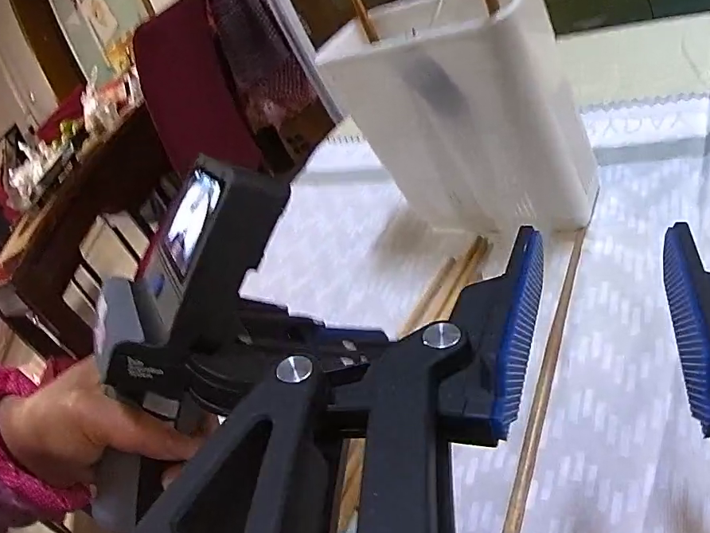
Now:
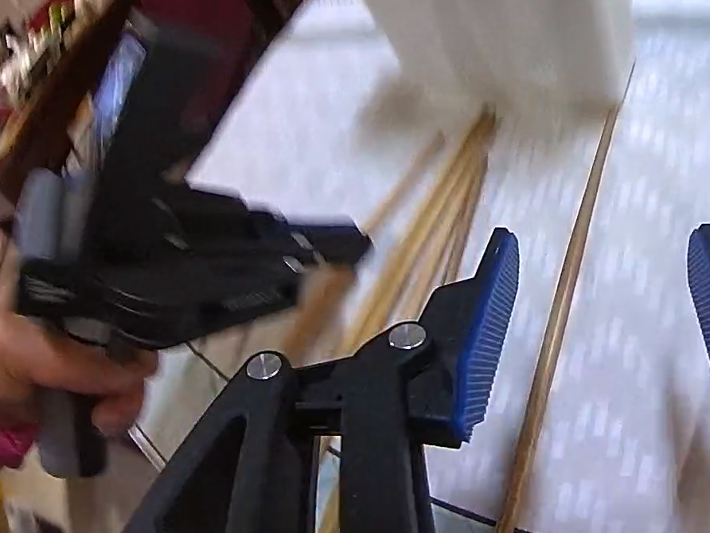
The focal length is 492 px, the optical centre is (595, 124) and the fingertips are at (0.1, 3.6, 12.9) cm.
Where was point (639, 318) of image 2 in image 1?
[607, 388]
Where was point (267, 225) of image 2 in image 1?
[310, 330]
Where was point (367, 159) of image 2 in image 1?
[383, 281]
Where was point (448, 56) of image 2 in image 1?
[446, 196]
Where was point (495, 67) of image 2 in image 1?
[483, 203]
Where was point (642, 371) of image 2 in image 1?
[611, 428]
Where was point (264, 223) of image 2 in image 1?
[308, 328]
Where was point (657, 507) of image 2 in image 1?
out of view
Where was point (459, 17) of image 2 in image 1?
[452, 165]
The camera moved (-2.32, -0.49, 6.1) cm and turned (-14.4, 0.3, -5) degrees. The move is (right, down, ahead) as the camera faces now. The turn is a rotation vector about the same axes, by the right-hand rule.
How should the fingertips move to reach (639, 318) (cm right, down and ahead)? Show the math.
In image 1: (607, 388)
Lens distortion: too large to triangulate
Estimated depth ≈ 19.2 cm
Right of the camera ≈ 1.8 cm
Down from the camera ≈ 8.0 cm
Offset = (right, down, depth) − fingertips = (1.8, 8.0, 19.2) − (0.1, 3.6, 12.9) = (1.7, 4.4, 6.3) cm
Between the fingers? no
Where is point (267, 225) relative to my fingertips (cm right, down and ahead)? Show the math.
In image 1: (310, 330)
Lens distortion: too large to triangulate
Estimated depth ≈ 19.6 cm
Right of the camera ≈ -16.0 cm
Down from the camera ≈ 4.9 cm
Offset = (right, down, depth) − fingertips = (-16.0, 4.9, 19.6) − (0.1, 3.6, 12.9) = (-16.1, 1.3, 6.7) cm
Between the fingers? no
